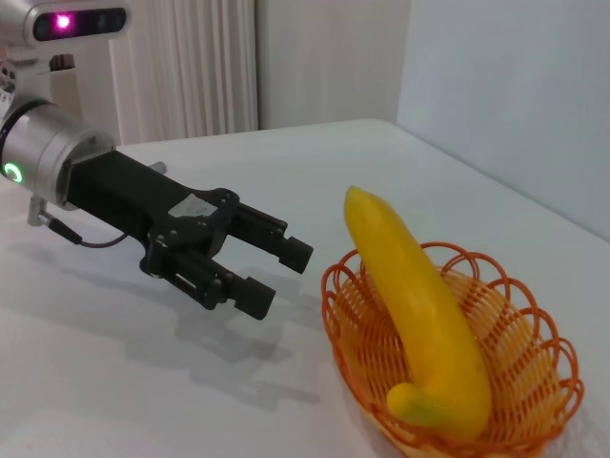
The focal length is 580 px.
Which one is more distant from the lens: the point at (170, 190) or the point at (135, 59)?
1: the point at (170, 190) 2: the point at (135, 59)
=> 2
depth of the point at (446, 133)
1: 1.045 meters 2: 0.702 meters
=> 2
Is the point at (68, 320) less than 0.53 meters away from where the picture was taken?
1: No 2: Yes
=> 2
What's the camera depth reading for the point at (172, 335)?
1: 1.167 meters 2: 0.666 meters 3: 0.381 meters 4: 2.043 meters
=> 3
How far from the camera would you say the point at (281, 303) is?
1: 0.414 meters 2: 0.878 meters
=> 1
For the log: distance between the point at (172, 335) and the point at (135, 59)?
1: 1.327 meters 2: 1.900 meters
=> 1
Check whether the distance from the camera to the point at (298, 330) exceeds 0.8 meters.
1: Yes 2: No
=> 2
